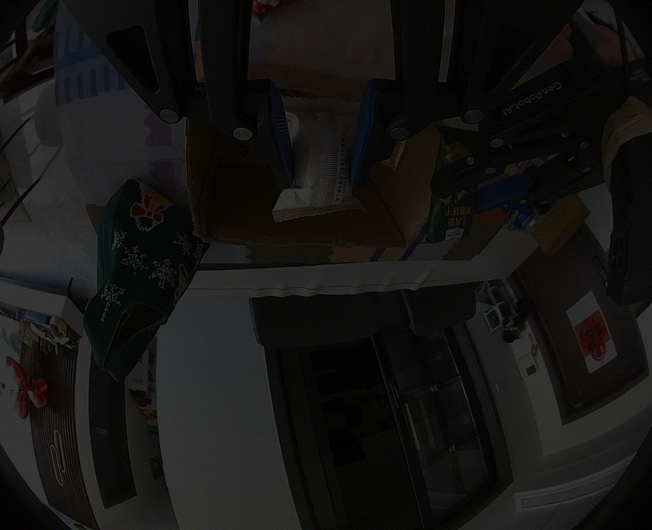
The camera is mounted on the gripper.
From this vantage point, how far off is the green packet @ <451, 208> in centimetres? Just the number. 16.0
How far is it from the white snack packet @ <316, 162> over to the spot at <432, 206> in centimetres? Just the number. 9.4
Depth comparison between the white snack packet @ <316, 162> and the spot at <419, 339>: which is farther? spot at <419, 339>
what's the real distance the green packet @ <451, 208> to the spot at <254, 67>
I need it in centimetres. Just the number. 25.3
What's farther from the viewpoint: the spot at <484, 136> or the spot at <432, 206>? spot at <432, 206>
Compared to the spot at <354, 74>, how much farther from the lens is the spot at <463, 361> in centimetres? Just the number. 135.5
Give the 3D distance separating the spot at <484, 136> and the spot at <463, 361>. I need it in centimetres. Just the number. 206.7
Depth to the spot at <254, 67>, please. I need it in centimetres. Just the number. 22.3
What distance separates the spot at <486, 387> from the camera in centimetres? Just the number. 139.3
